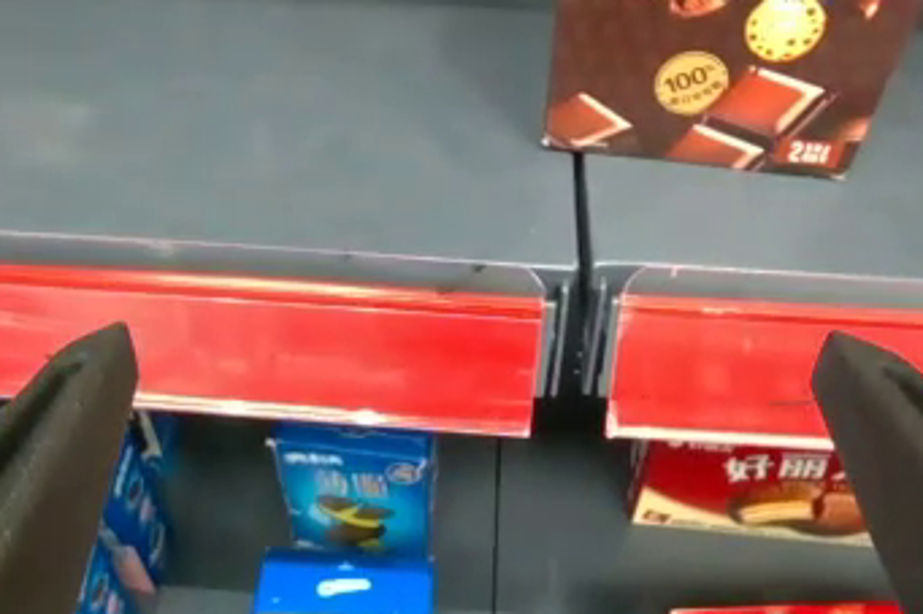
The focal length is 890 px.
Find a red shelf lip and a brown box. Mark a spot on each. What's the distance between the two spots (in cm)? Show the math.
Red shelf lip: at (269, 347), depth ≈ 24.6 cm
Brown box: at (743, 1), depth ≈ 22.2 cm
Difference across the image ≈ 15.0 cm
Depth difference = 24.6 - 22.2 = 2.4 cm
Straight-line distance = √(difference across the image² + depth difference²) = √(15.0² + 2.4²) = 15.2 cm
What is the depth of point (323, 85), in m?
0.29
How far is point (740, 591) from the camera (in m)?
0.61
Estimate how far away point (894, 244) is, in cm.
23.7
